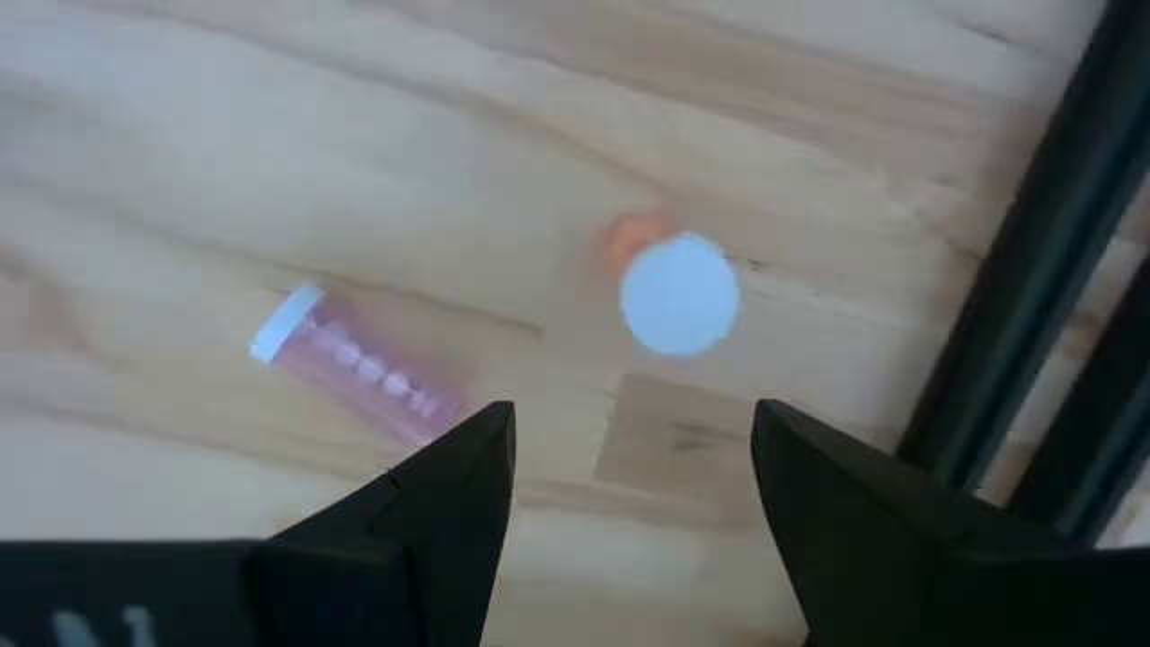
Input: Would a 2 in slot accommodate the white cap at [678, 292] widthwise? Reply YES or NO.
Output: YES
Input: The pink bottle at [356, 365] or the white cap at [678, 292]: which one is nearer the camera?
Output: The white cap sits closer.
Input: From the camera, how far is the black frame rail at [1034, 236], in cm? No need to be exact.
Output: About 18 cm from the camera.
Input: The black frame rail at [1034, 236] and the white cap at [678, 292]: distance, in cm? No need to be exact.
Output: Somewhere around 13 cm.
